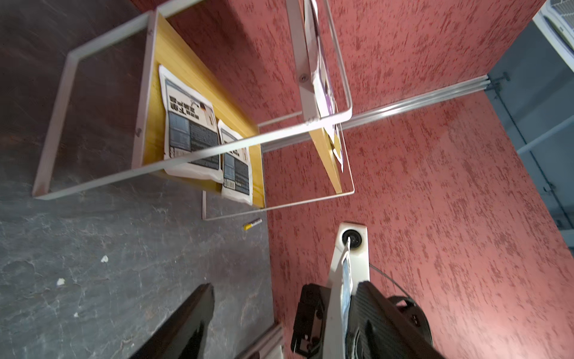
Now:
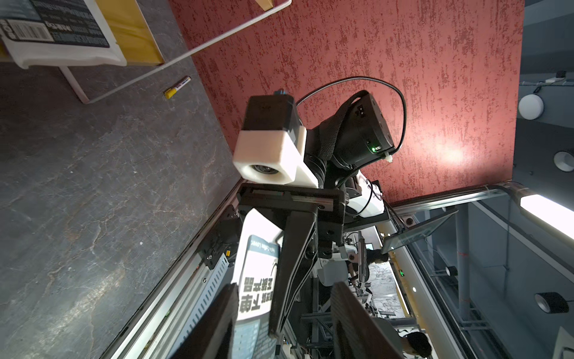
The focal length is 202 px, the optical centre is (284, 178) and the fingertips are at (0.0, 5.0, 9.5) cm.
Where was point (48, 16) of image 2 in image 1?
[237, 179]
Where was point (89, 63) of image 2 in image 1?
[240, 200]
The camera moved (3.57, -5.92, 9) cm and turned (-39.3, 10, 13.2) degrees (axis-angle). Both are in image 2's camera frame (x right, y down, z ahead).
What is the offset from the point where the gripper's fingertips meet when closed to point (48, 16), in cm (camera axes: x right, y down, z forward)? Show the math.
Match in image 1: (237, 179)
Lens distortion: small
Corrected for the turn = (237, 179) rotated by (39.3, -10, -13.2) degrees = (160, 32)
Parallax in x = 160 - 48 = 112 px
Pixels from centre = 160 - 284 = -124 px
Depth = (focal length · move right - pixels from centre · move ahead) / parallax = (202 · 3.57 - (-124) · 9) / 112 = (721.14 - (-1116)) / 112 = 1837.14 / 112 = 16.4 cm
Right of the camera ≈ -19.2 cm
Down from the camera ≈ -12.3 cm
Offset = (right, down, depth) - fingertips = (-19.2, -12.3, 16.4) - (0.0, 5.0, 9.5) = (-19.2, -17.3, 6.9) cm
Would closing now pinch that exact spot? no
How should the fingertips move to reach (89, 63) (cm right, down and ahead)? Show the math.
Match in image 1: (240, 200)
Lens distortion: small
Corrected for the turn = (240, 200) rotated by (39.3, -10, -13.2) degrees = (178, 62)
Parallax in x = 178 - 89 = 89 px
Pixels from centre = 178 - 284 = -106 px
Depth = (focal length · move right - pixels from centre · move ahead) / parallax = (202 · 3.57 - (-106) · 9) / 89 = (721.14 - (-954)) / 89 = 1675.14 / 89 = 18.8 cm
Right of the camera ≈ -18.2 cm
Down from the camera ≈ -10.0 cm
Offset = (right, down, depth) - fingertips = (-18.2, -10.0, 18.8) - (0.0, 5.0, 9.5) = (-18.2, -15.0, 9.3) cm
Would closing now pinch that exact spot? no
